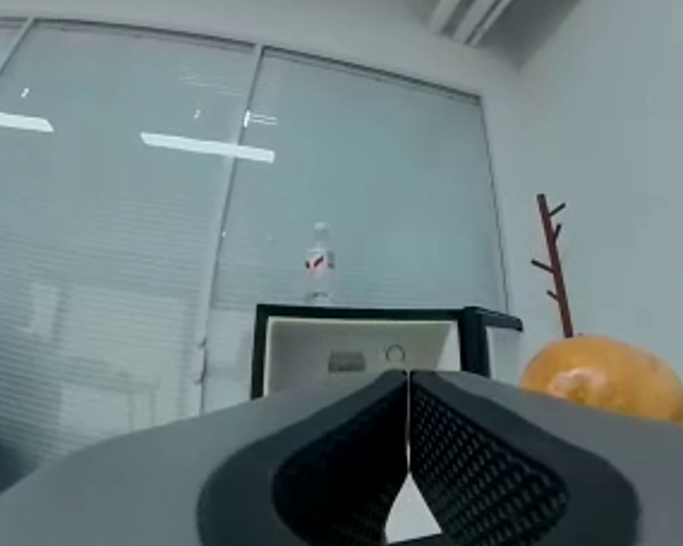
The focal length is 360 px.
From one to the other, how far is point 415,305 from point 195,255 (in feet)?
2.438

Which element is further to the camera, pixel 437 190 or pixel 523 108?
pixel 523 108

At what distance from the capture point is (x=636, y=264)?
0.977 m

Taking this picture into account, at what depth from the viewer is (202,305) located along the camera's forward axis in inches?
44.06

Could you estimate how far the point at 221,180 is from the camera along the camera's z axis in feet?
3.915

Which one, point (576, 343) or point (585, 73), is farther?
point (585, 73)

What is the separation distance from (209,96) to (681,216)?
167.2 centimetres

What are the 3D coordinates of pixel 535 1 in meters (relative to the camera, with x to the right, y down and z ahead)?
(0.981, -1.393, 1.351)

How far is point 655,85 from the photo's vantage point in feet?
2.667

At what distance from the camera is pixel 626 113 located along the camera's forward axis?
949 mm

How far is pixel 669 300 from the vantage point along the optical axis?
85.6 cm

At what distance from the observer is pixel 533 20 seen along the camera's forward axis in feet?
4.553

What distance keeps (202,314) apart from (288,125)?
727 millimetres

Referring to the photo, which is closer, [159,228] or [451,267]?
[159,228]

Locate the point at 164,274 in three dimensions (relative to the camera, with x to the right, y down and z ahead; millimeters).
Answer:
(-552, 17, 1115)

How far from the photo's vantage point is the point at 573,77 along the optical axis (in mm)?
1176

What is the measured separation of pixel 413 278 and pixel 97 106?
4.330ft

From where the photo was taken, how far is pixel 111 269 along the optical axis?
1083 millimetres

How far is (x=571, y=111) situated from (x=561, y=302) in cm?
82.5

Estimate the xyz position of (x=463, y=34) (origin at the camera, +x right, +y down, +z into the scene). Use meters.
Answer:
(0.590, -1.188, 1.478)

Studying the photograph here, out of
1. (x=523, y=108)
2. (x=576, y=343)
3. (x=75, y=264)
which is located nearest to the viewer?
(x=576, y=343)

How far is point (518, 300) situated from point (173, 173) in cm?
133.3

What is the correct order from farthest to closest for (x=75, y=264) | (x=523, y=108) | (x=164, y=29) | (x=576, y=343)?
1. (x=523, y=108)
2. (x=164, y=29)
3. (x=75, y=264)
4. (x=576, y=343)
